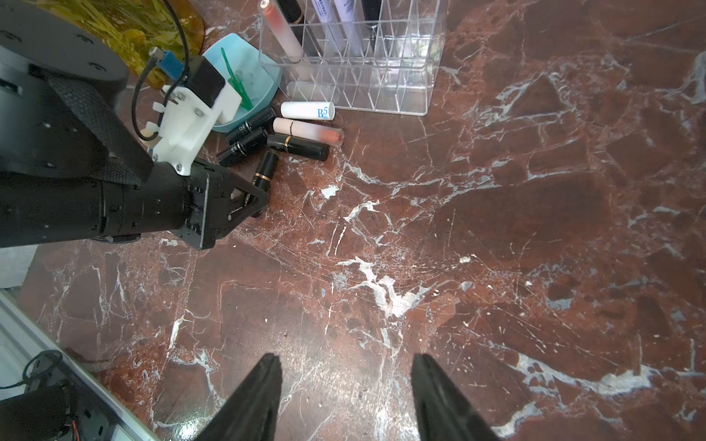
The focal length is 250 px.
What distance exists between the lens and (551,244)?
0.21 meters

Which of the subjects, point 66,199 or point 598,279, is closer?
point 66,199

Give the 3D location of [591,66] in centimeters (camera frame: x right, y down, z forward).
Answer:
(22.7, -13.3, 22.8)

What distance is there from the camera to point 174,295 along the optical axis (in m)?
0.34

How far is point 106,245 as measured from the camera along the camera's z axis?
1.325 feet

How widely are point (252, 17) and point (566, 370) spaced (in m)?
0.55

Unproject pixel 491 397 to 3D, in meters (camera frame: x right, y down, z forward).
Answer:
(0.125, 0.139, 0.211)

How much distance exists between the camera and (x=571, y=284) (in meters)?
0.21

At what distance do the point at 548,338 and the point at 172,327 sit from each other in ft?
1.38

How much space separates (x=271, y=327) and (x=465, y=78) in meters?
0.33

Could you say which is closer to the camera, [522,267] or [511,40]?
[522,267]

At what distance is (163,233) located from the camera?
0.37 m

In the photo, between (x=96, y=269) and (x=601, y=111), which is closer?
(x=601, y=111)

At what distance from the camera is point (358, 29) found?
0.27 meters

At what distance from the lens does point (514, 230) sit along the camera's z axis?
0.740 ft

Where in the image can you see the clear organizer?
(382, 89)

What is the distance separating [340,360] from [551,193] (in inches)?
9.72

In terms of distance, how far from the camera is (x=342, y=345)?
0.26 m
